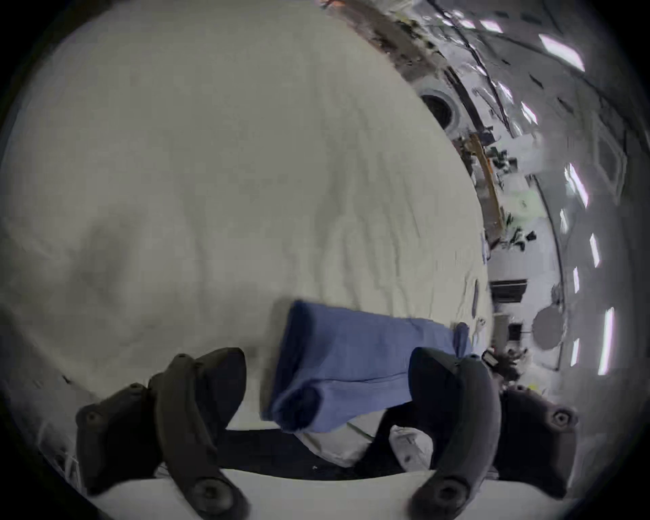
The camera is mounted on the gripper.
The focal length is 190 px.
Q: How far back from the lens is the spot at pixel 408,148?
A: around 13.8 in
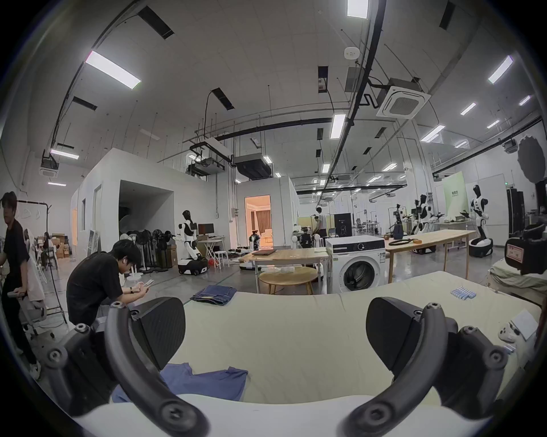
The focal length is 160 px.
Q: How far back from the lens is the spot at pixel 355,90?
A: around 102.6 in
